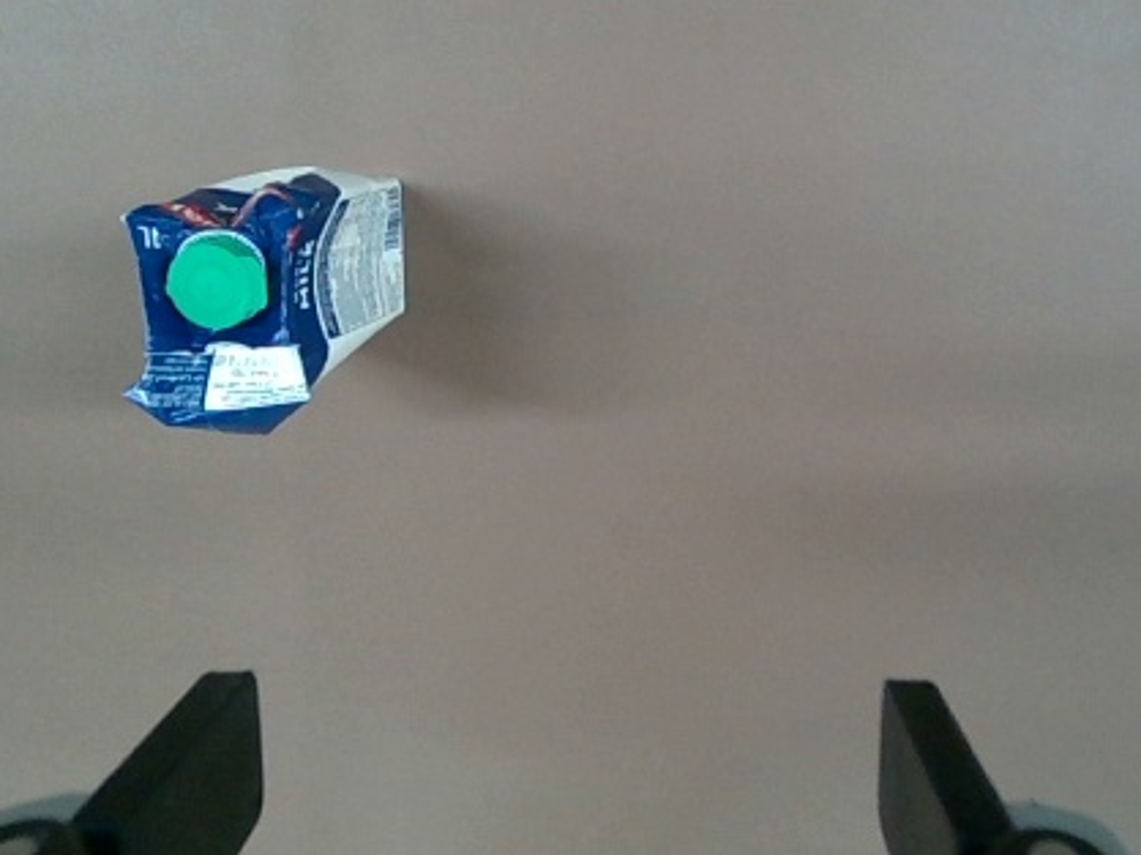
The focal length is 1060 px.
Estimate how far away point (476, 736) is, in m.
0.609
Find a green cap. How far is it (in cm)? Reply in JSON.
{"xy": [217, 282], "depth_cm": 35.2}
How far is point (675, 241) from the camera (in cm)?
56.0
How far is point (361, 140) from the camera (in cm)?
54.4
